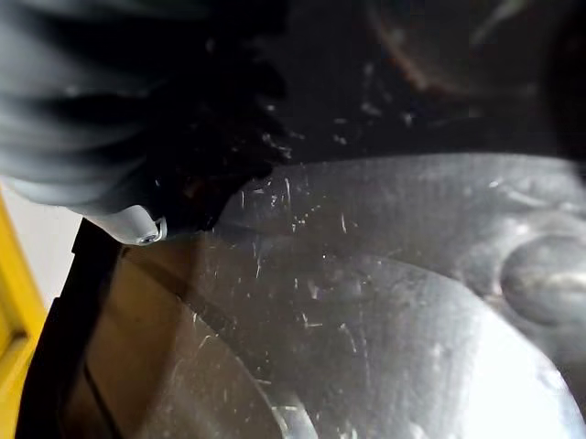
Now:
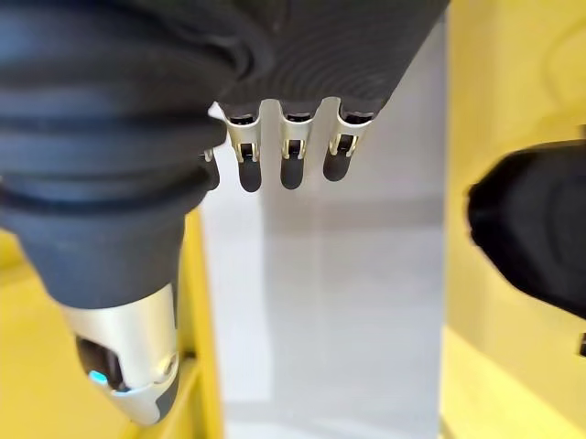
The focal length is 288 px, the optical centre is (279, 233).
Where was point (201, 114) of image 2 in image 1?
on the gripper
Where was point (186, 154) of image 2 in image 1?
on the gripper
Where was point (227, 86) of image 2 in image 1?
on the gripper
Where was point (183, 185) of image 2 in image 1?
on the gripper
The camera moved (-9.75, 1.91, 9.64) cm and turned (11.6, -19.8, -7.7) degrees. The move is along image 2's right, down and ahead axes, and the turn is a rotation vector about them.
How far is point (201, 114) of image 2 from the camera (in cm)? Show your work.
Match in image 1: it moves with the camera, so can't triangulate
Estimated depth ≈ 6.8 cm
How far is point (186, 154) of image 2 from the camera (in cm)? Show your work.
Match in image 1: it moves with the camera, so can't triangulate
Estimated depth ≈ 6.7 cm
